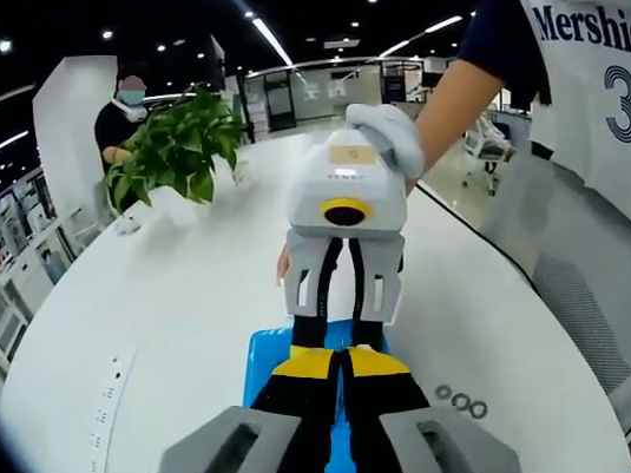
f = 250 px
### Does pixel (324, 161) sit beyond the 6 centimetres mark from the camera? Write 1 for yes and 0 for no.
1

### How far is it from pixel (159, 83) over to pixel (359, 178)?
561.4 centimetres.

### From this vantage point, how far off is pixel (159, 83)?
357.8 centimetres.

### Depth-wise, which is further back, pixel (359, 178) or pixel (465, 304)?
Pixel (465, 304).

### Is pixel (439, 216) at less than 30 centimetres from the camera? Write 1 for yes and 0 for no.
0

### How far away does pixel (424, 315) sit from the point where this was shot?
26.3 centimetres.

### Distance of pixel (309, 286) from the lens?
17.9 centimetres.

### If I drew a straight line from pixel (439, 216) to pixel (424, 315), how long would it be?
25.4 centimetres.

